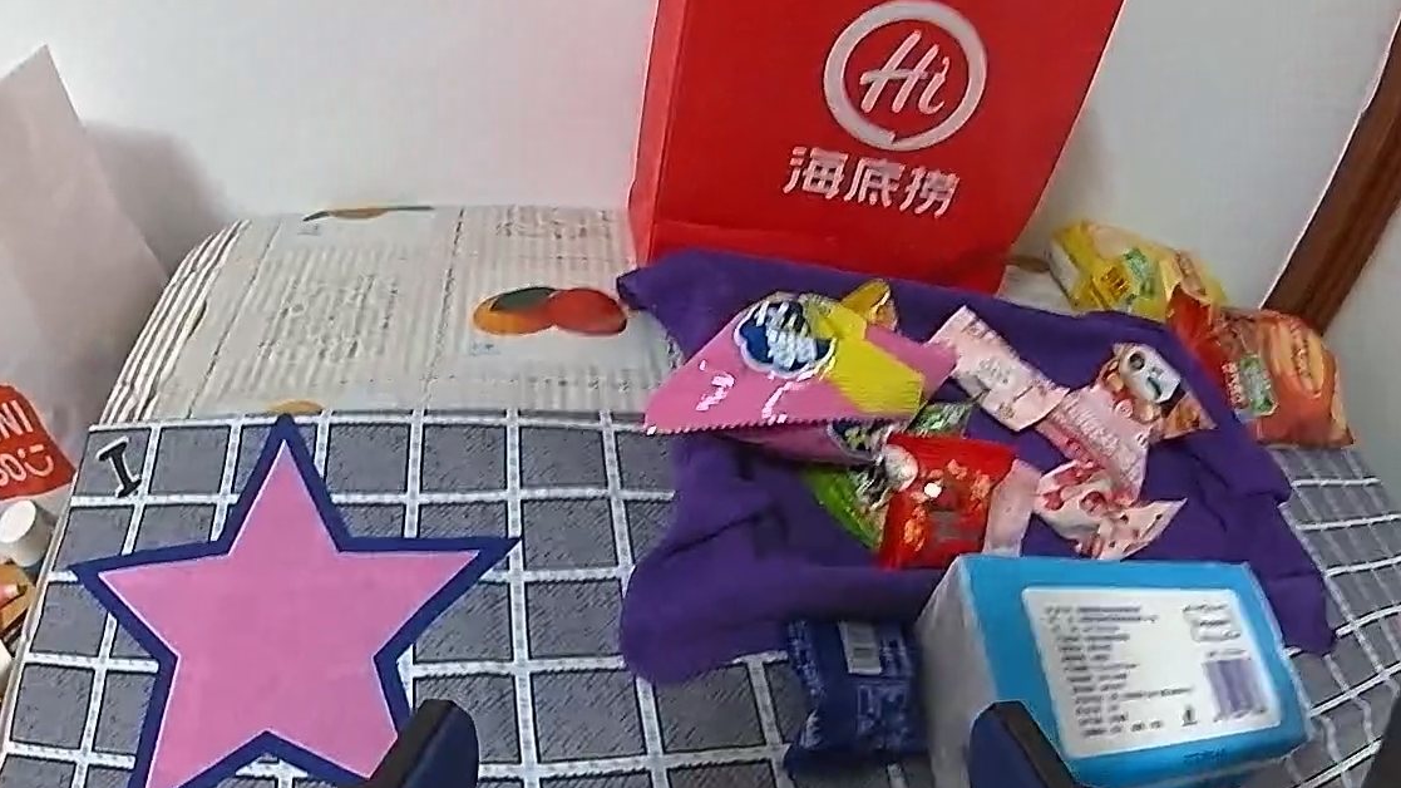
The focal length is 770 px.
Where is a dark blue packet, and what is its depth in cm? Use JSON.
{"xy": [861, 669], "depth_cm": 26.9}
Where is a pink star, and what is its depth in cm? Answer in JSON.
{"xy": [275, 630], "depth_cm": 24.9}
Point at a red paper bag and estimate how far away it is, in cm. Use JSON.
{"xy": [881, 29], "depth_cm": 31.0}
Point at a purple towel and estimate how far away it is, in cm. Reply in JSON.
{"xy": [749, 556], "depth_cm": 26.8}
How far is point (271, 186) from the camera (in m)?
0.413
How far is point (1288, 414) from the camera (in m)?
0.447
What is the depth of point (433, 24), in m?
0.367
